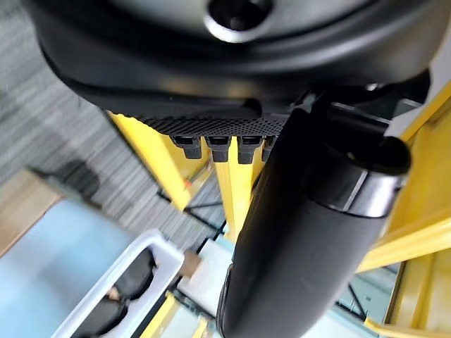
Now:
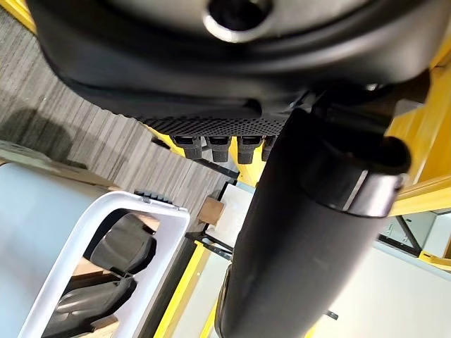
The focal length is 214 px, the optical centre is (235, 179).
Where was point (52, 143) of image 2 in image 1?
[86, 185]
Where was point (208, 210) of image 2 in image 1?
[186, 262]
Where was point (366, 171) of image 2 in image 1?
on the gripper
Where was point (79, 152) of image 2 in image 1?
[100, 195]
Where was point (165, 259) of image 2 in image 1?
[156, 295]
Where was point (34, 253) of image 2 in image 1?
[83, 265]
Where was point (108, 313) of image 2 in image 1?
[101, 337]
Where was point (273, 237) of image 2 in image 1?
on the gripper
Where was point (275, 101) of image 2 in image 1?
on the gripper
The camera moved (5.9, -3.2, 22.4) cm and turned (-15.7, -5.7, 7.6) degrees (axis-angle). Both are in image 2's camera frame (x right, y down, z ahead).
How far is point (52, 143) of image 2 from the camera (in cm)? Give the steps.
Same point in image 1: (86, 185)
Lens distortion: small
Without the rotation = (86, 185) rotated by (15.7, 5.7, -7.6) degrees = (112, 145)
Parallax in x = 112 − 52 = 60 px
Pixels from centre = 112 − 235 = -123 px
Depth = (focal length × move right − pixels from centre × move ahead) ÷ parallax = (214 × 5.9 − (-123) × 22.4) ÷ 60 = (1262.6 − (-2755.2)) ÷ 60 = 4017.8 ÷ 60 = 67.0 cm
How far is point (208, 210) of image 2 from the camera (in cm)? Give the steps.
Same point in image 1: (186, 262)
Lens distortion: small
Without the rotation = (186, 262) rotated by (15.7, 5.7, -7.6) degrees = (217, 203)
Parallax in x = 217 − 208 = 9 px, too small to triangulate
Depth ≈ 184.4 cm
